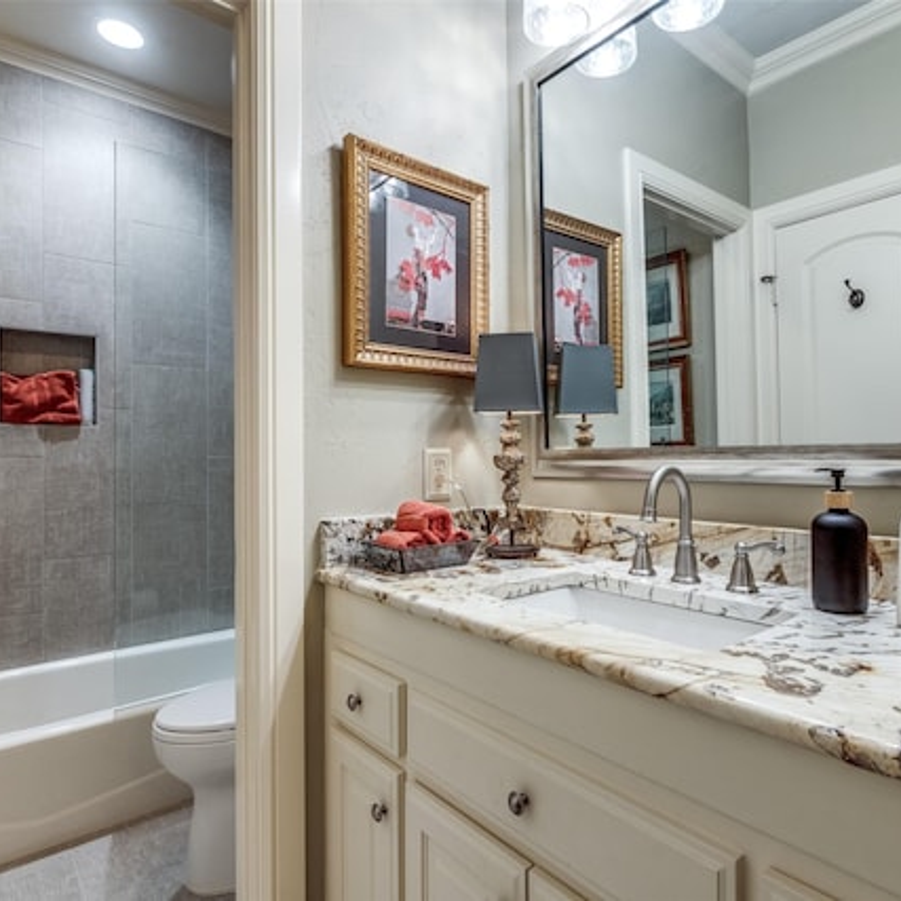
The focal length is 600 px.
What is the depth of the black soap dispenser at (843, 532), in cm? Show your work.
Endpoints: (839, 468), (839, 614)
Actual size ≈ 21.1 cm
Size in pixels = 614 - 468 = 146 px
Distance from the camera = focal length · actual size / size in pixels = 600 · 21.1 / 146 = 86.7 cm
